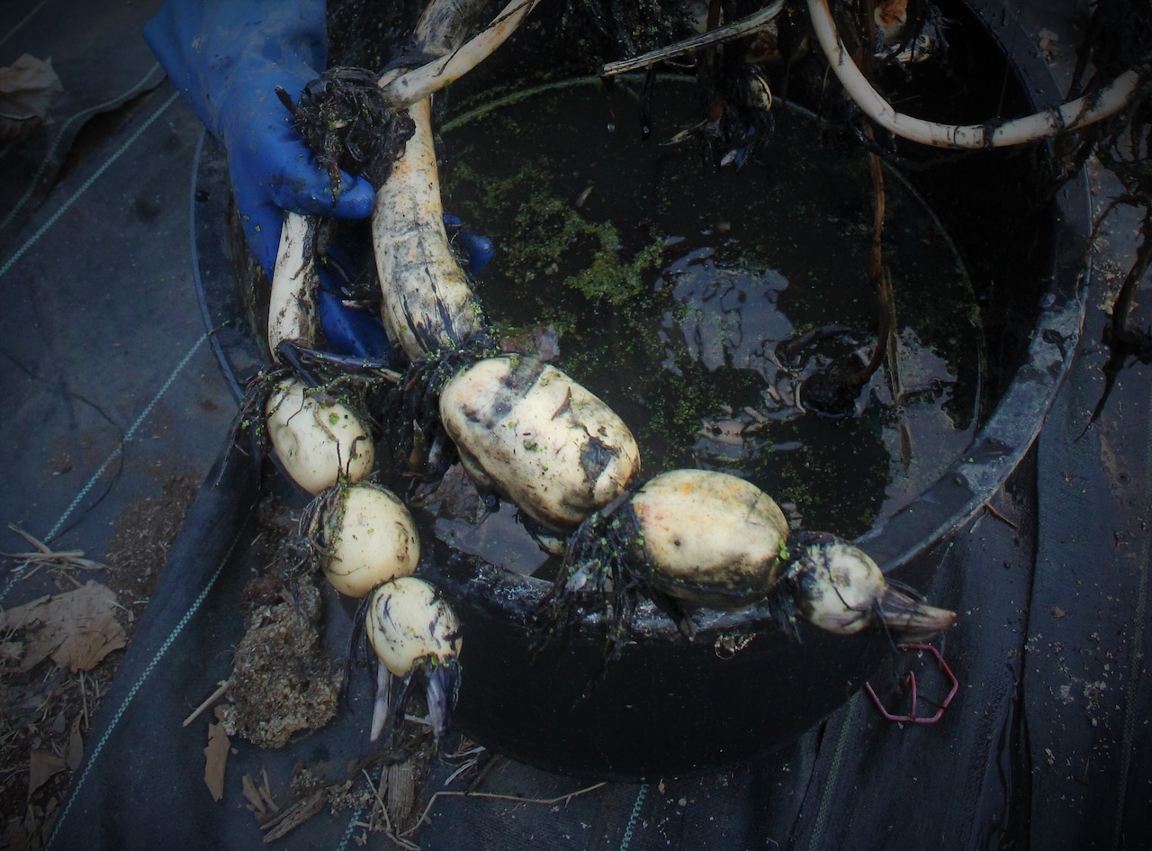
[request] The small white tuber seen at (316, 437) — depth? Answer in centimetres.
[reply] Roughly 67.3 centimetres from the viewpoint.
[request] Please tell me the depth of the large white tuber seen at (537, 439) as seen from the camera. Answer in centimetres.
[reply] 61.3 centimetres or so.
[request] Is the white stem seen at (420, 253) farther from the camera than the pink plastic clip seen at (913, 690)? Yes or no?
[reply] No.
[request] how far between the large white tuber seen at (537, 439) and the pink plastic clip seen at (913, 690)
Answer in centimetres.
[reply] ~44.5 centimetres
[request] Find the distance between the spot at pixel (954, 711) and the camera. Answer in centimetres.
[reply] I'd estimate 86.6 centimetres.
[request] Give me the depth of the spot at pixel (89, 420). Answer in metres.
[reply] The spot at pixel (89, 420) sits about 1.092 metres away.
